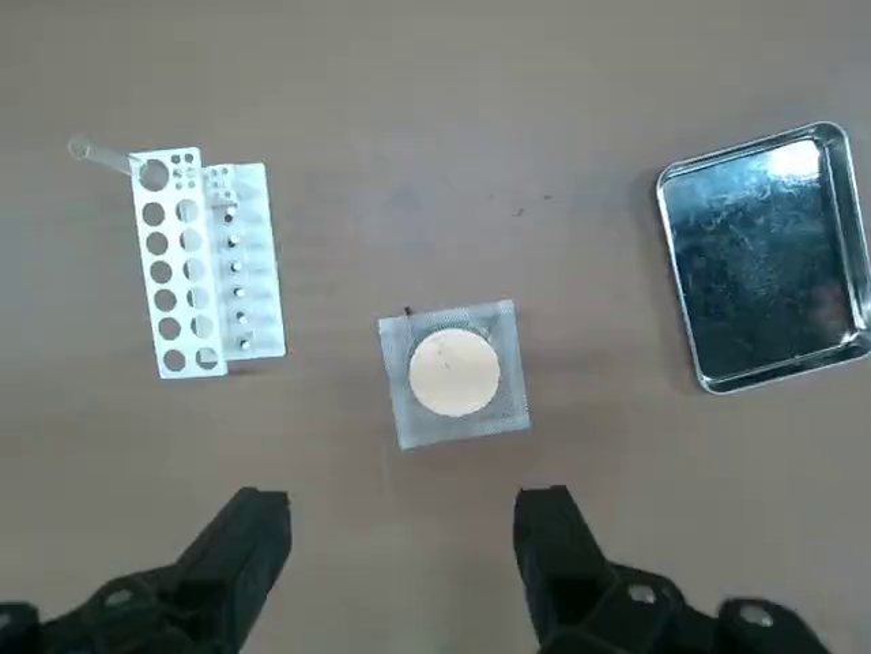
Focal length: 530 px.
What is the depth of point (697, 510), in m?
0.634
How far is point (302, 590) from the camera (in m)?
0.664
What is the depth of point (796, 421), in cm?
61.5
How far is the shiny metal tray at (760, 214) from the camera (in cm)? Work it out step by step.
Real size: about 26.5 cm
Edges: (747, 144), (796, 374)
Size in the image = sqrt((796 - 747)^2 + (374 - 144)^2) = 235 px
Distance from the camera = focal length * real size / size in the image = 530 * 26.5 / 235 = 59.8 cm
